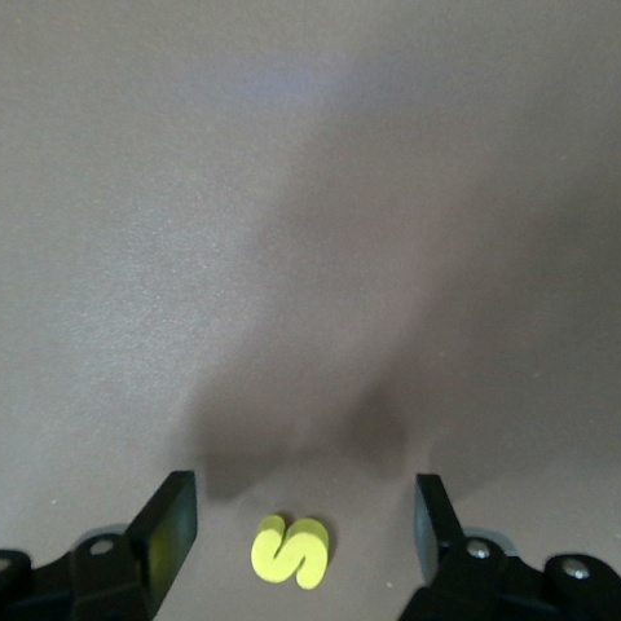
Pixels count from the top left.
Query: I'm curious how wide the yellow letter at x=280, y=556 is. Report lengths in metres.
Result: I'd say 0.024 m.
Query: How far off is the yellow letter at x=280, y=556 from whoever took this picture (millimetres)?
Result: Estimated at 157 mm.
